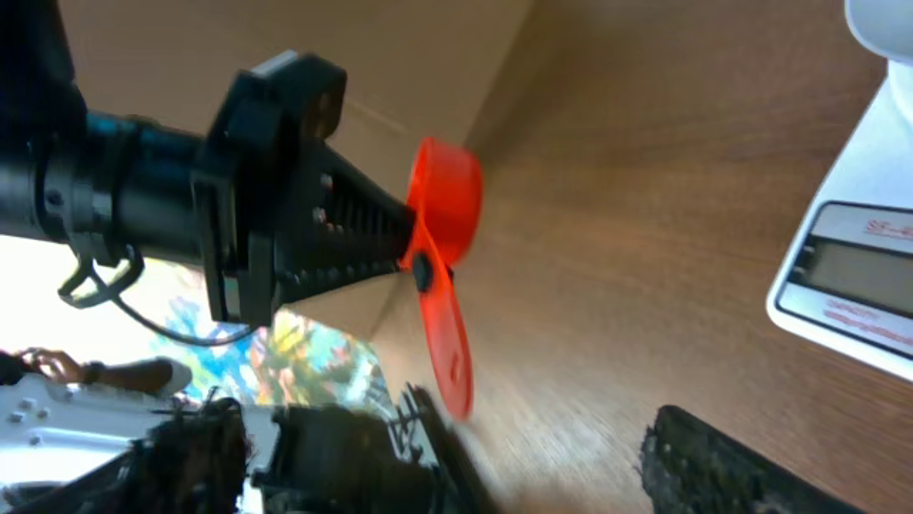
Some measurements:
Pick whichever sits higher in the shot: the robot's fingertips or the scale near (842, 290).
In the shot, the scale near (842, 290) appears higher than the robot's fingertips.
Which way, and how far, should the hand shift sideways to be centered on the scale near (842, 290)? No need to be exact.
My estimate is 17 cm to the right.
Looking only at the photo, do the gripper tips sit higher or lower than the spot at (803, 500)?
In the photo, the gripper tips appear higher than the spot at (803, 500).
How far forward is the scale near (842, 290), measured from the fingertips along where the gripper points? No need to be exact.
Roughly 10 cm ahead of the tips.
